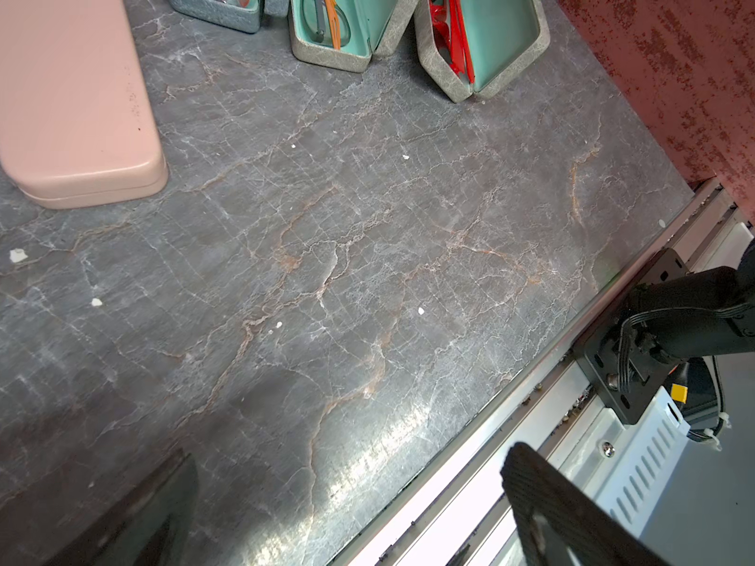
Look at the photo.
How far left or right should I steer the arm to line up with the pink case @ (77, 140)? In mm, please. About 140 millimeters to the left.
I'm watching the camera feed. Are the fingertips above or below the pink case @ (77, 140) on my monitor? In the photo, the fingertips are below the pink case @ (77, 140).
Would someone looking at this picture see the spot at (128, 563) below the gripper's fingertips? Yes.
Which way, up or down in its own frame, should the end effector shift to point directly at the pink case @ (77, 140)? It's up in the gripper's frame.
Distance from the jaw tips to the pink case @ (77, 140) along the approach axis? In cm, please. 11.2 centimeters ahead.
